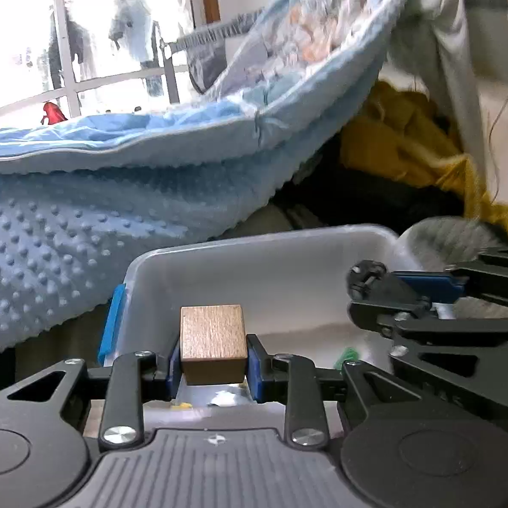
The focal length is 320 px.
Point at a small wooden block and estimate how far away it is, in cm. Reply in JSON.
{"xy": [212, 343], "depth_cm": 13.3}
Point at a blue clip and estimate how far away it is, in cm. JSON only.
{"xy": [111, 326], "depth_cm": 24.6}
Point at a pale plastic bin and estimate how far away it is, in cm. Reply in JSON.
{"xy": [269, 264], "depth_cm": 33.1}
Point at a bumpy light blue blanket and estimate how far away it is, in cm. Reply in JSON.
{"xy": [43, 230], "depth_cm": 31.2}
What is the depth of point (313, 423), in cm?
6.5
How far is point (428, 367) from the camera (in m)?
0.09
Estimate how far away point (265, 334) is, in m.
0.40
